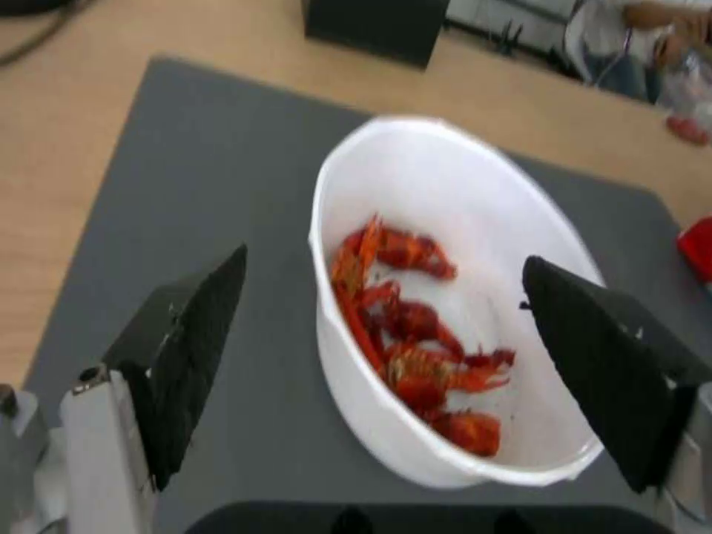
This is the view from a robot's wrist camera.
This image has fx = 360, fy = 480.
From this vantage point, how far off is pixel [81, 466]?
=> about 60 millimeters
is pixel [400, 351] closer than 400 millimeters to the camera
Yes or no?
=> yes
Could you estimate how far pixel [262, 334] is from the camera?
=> about 293 millimeters
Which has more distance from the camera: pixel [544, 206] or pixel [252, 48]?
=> pixel [252, 48]
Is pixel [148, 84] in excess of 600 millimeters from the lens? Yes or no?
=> no
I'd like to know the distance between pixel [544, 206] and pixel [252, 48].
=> about 400 millimeters
